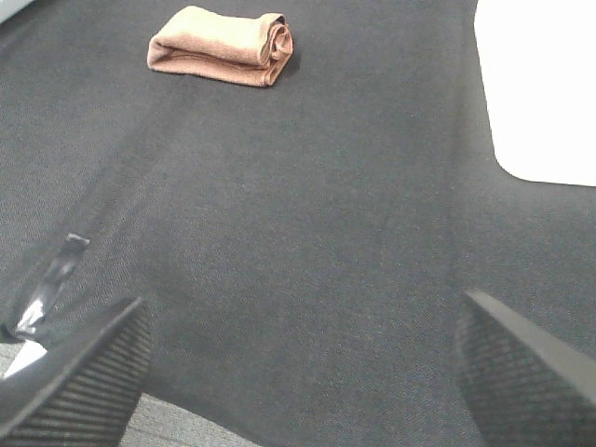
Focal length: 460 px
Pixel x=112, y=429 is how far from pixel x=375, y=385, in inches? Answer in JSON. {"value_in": 10.7}
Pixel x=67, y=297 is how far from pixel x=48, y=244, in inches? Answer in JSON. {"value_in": 2.4}
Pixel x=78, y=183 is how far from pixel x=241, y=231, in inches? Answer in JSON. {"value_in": 6.9}
